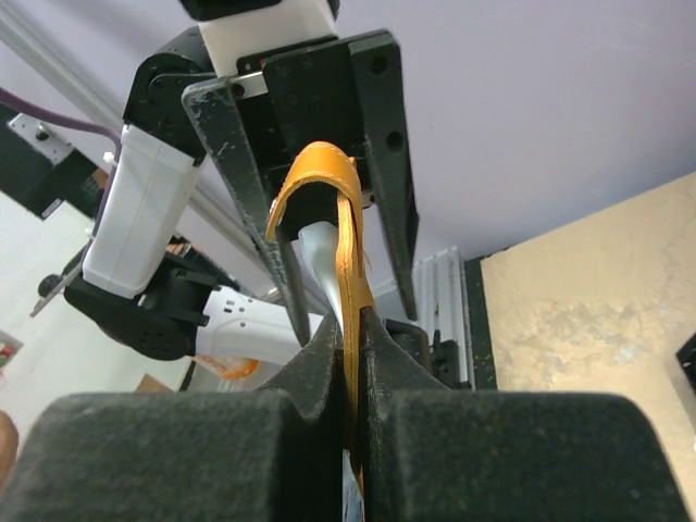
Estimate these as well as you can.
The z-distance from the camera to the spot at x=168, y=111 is 27.5cm.
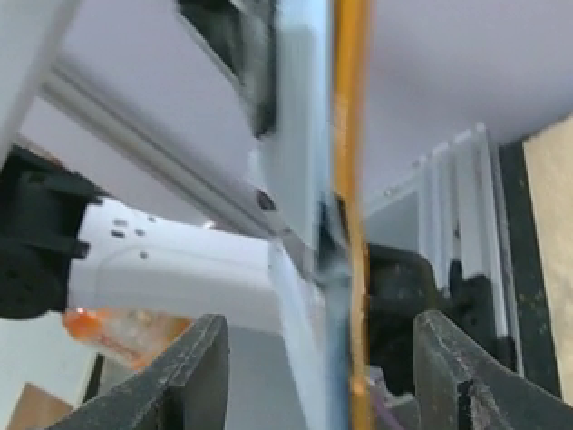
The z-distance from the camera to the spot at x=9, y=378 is 269.8cm.
